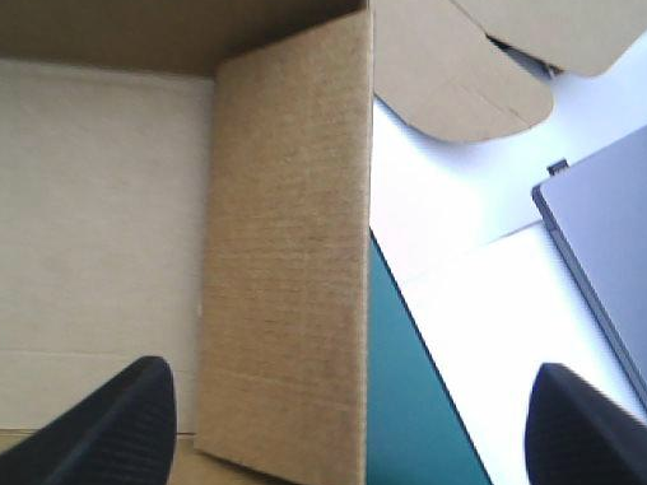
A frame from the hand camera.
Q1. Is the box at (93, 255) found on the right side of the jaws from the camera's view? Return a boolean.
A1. False

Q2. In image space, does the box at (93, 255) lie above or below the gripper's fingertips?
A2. In the picture, the box at (93, 255) is above the gripper's fingertips.

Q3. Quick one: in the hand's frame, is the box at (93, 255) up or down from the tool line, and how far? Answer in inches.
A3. You'd move 2.0 in down.

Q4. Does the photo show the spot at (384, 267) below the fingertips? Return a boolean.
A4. False.

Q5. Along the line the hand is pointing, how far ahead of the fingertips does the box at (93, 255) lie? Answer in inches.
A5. The box at (93, 255): 7.8 in.

